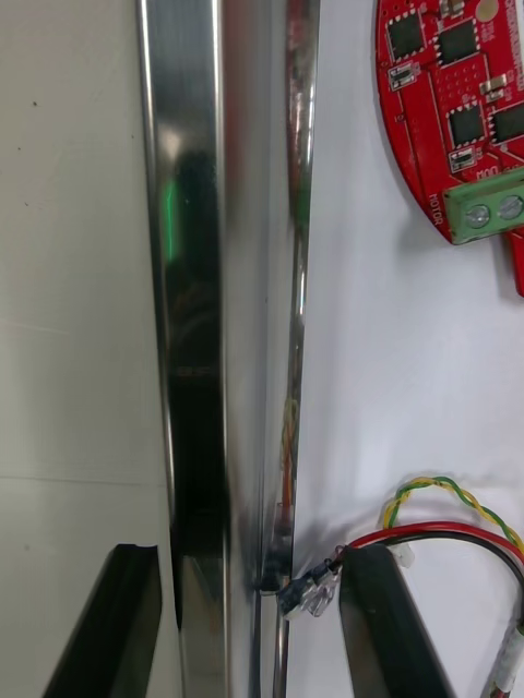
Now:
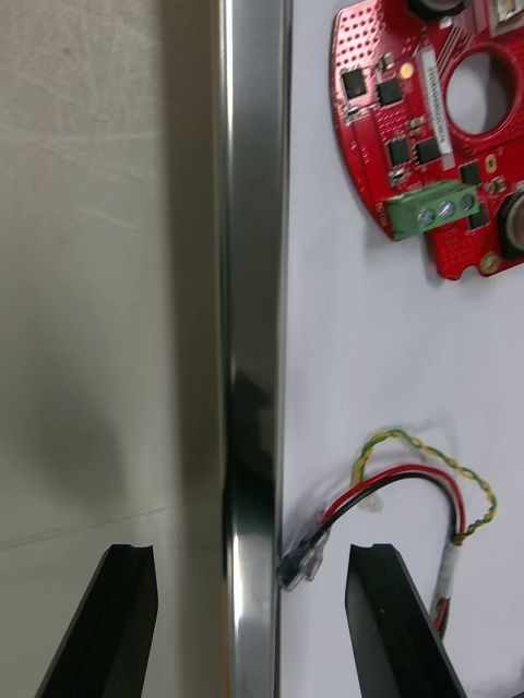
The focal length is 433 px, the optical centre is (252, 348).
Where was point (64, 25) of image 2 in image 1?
out of view
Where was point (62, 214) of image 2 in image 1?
out of view
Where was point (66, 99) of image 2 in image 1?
out of view
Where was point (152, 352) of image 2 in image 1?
out of view
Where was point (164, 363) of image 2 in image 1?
out of view
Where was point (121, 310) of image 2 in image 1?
out of view
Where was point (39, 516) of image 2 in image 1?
out of view
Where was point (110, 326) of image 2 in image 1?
out of view
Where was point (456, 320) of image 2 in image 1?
out of view
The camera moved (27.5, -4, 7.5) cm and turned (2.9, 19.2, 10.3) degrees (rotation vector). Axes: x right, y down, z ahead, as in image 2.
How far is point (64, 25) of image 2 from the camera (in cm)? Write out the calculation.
Same point in image 1: out of view, so can't triangulate
Estimated depth ~ 8.1 cm
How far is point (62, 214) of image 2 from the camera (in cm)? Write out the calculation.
Same point in image 1: out of view, so can't triangulate
Estimated depth ~ 9.0 cm
